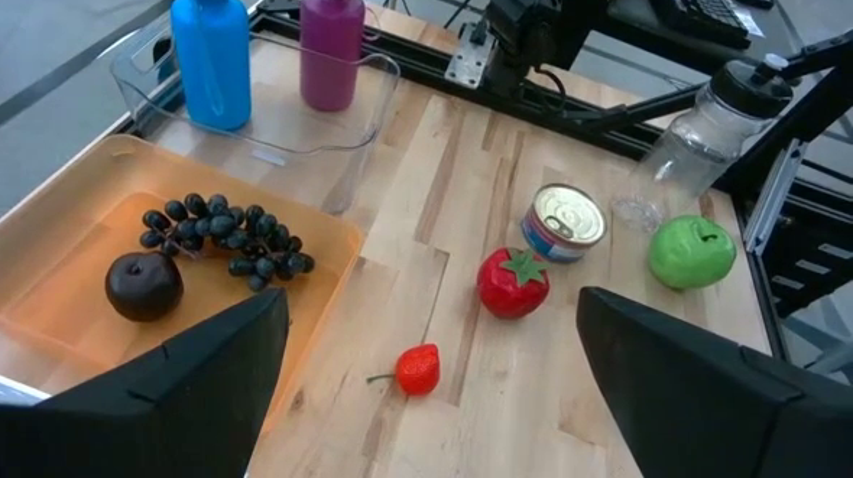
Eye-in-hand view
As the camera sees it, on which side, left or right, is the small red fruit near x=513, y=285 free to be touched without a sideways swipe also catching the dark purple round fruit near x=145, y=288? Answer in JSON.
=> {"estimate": "right"}
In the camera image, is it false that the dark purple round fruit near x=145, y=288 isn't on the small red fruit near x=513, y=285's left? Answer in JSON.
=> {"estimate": "yes"}
